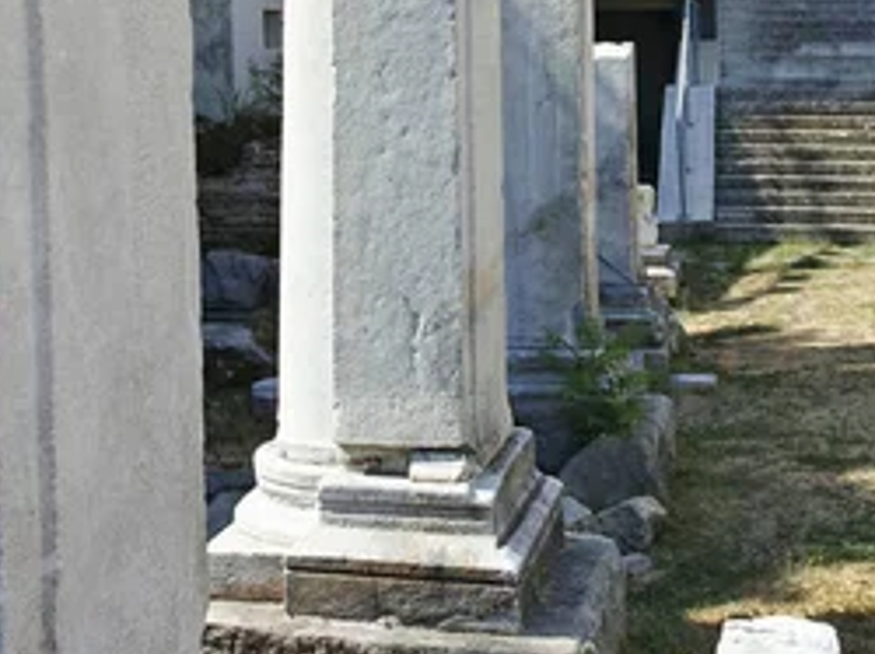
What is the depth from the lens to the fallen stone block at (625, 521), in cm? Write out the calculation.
Opposite edges: (592, 524), (666, 524)
Actual size parallel to the image plane ≈ 25.5 cm
Size in the image = 666 - 592 = 74 px
Focal length ≈ 1650 px
Distance = focal length * actual size / size in the image = 1650 * 25.5 / 74 = 568.6 cm
